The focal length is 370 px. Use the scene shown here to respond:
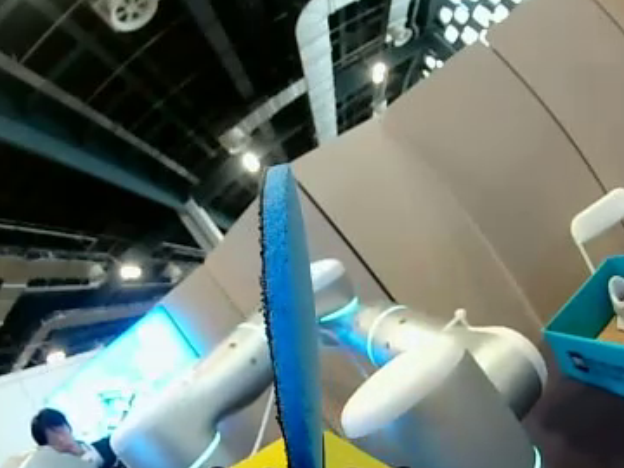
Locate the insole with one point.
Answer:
(285, 325)

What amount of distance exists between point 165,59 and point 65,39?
1.453 meters

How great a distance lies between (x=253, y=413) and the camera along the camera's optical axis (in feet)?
6.424

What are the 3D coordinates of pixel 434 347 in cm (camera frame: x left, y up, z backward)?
(-7.4, -6.7, -20.4)

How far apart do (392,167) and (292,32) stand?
3.898 metres

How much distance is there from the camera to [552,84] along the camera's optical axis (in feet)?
5.335

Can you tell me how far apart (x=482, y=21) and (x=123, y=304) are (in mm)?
7621

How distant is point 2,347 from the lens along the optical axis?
4.281 metres

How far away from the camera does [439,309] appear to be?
170.5 centimetres

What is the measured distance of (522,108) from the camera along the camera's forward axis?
5.672 ft

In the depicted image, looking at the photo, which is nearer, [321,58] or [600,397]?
[600,397]

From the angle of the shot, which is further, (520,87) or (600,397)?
(520,87)

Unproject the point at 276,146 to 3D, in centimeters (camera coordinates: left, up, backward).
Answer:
(60.7, 153.4, -621.4)

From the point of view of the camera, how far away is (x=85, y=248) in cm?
519.8

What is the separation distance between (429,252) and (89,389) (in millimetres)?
2086

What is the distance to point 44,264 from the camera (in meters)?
4.481

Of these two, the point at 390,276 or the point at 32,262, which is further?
the point at 32,262

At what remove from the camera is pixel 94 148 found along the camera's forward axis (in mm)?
4344
